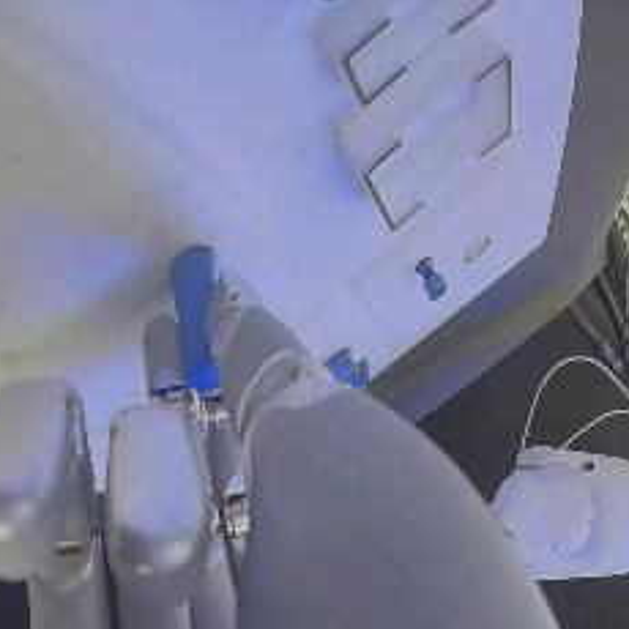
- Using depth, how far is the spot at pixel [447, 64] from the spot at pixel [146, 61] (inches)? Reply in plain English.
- Straight line: 3.8 inches.
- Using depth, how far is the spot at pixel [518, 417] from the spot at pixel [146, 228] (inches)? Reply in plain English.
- Straight line: 28.5 inches.
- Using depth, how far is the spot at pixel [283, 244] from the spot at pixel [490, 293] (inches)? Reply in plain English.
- Straight line: 10.7 inches.
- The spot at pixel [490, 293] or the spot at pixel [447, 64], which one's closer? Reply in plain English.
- It's the spot at pixel [447, 64].
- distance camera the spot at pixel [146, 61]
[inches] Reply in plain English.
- About 3.6 inches.
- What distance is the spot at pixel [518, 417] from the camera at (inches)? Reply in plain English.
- Roughly 25.7 inches from the viewpoint.
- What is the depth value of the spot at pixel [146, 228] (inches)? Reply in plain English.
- I'd estimate 5.0 inches.
